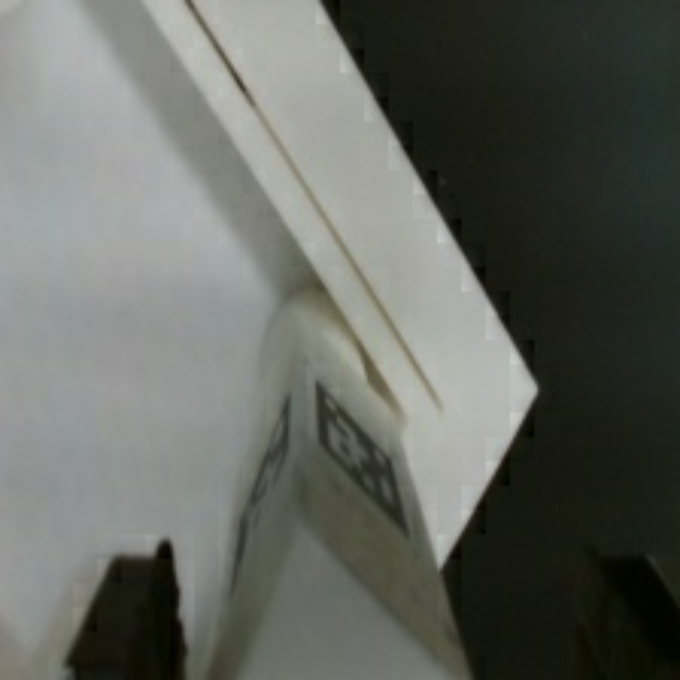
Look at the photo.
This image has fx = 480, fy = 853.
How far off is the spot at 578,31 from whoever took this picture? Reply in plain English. The spot at 578,31 is at a depth of 5.9 inches.
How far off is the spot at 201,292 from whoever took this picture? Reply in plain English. The spot at 201,292 is at a depth of 5.8 inches.
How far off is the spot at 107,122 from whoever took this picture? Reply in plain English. The spot at 107,122 is at a depth of 5.4 inches.
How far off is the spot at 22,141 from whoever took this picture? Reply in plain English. The spot at 22,141 is at a depth of 5.3 inches.
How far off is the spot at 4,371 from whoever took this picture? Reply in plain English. The spot at 4,371 is at a depth of 5.7 inches.
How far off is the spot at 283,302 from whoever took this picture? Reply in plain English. The spot at 283,302 is at a depth of 5.9 inches.
